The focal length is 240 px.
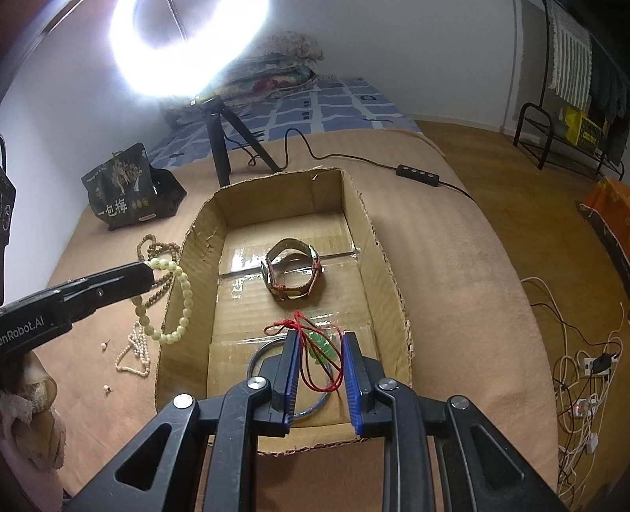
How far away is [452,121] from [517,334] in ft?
5.71

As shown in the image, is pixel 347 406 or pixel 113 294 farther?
pixel 347 406

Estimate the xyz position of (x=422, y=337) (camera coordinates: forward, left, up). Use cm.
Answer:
(19.5, -9.3, -5.7)

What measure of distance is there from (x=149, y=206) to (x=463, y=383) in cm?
49.7

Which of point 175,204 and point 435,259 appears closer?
point 435,259

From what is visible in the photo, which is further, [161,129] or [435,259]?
[161,129]

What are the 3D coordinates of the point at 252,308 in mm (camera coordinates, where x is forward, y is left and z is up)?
(226, 62, -34)

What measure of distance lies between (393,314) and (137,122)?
1144 mm

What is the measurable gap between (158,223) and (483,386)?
0.51 meters

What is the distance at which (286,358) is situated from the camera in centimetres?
9.3

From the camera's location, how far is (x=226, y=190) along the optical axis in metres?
0.26

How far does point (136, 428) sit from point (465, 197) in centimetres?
51.5

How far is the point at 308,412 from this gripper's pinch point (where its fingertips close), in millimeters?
76

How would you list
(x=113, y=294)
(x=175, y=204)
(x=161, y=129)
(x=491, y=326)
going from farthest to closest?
(x=161, y=129)
(x=175, y=204)
(x=491, y=326)
(x=113, y=294)

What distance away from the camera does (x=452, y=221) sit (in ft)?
0.90

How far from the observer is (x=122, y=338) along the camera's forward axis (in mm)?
226

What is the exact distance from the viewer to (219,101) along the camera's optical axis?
0.26 meters

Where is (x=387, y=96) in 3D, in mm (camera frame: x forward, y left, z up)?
(1188, -446, 1124)

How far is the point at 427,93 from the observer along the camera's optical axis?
1.13 meters

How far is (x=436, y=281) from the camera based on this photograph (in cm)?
22.6

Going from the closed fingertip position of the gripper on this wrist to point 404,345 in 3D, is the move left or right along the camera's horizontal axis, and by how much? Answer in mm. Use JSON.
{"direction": "right", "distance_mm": 52}

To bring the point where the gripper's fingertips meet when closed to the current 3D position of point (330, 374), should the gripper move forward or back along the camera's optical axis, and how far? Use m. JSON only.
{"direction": "forward", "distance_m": 0.048}

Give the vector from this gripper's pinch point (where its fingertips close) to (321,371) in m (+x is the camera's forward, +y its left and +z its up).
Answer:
(0.052, -0.002, -0.041)

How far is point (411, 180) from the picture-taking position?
1.088 feet

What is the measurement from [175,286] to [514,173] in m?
1.46

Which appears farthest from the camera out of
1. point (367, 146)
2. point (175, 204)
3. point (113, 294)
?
point (367, 146)

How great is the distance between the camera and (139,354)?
0.696 feet
